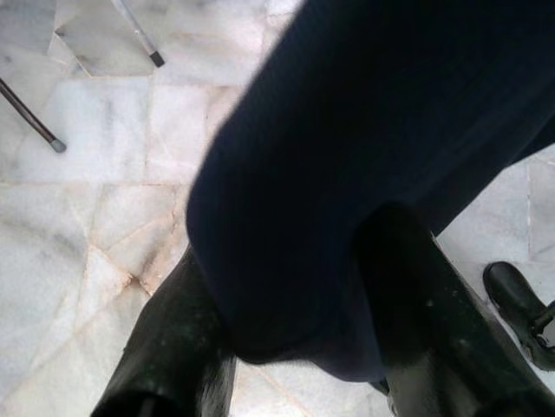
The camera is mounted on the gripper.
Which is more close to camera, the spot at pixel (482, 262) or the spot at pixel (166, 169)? The spot at pixel (482, 262).
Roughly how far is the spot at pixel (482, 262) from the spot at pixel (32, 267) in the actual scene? About 95.8 cm.
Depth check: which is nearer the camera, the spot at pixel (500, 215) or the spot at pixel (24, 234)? The spot at pixel (500, 215).
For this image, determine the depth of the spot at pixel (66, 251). About 76.9 cm.
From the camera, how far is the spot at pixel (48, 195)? About 81.3 cm.
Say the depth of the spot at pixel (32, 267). About 76.9 cm.
